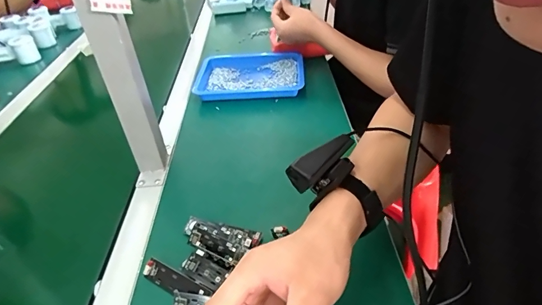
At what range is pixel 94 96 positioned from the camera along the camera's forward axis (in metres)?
1.62

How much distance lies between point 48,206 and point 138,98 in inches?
48.59

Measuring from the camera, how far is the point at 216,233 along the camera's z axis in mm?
456

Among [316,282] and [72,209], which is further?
[72,209]

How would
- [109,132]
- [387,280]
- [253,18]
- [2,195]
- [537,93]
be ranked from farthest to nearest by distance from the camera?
[109,132] → [2,195] → [253,18] → [387,280] → [537,93]

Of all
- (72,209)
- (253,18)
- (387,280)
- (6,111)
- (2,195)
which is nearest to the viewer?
(387,280)

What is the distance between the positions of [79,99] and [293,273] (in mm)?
1541

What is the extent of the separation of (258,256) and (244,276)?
0.02 metres

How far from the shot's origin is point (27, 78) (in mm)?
902

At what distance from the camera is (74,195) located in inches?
62.22

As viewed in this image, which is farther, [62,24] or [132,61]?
[62,24]

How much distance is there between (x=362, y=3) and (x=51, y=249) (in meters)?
1.45

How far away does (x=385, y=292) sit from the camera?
375 mm

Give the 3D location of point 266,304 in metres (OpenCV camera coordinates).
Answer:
(-0.004, 0.123, 0.305)

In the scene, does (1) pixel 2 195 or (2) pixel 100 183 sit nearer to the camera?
(1) pixel 2 195

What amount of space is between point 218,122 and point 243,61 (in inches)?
9.09

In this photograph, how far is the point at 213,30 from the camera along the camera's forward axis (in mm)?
1095

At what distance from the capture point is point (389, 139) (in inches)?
15.91

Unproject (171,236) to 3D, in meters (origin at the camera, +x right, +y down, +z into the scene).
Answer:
(-0.125, 0.106, 0.473)

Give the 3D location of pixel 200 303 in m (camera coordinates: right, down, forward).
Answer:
(-0.072, 0.153, 0.382)

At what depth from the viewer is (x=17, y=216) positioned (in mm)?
1335

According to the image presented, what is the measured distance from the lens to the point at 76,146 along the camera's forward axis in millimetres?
1578

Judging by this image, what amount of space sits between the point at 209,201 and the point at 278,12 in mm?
452
